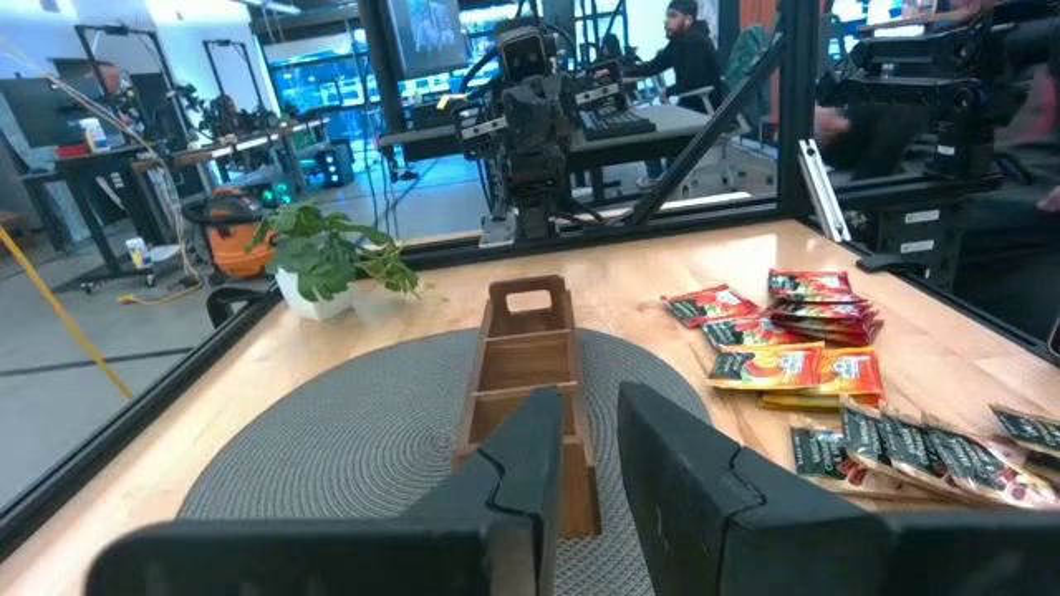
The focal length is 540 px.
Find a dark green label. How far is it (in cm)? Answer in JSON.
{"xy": [815, 444], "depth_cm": 33.0}
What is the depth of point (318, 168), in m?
3.806
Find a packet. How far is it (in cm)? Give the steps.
Position in the image: (701, 307)
Edges: (673, 313), (746, 298)
Apparent size = √((746 − 673)² + (313 − 298)²) = 75 px
Real size ≈ 7.3 cm
Depth = focal length × real size ÷ apparent size = 540 × 7.3 ÷ 75 = 52.6 cm
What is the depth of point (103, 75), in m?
3.123
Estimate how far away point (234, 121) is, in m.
3.305
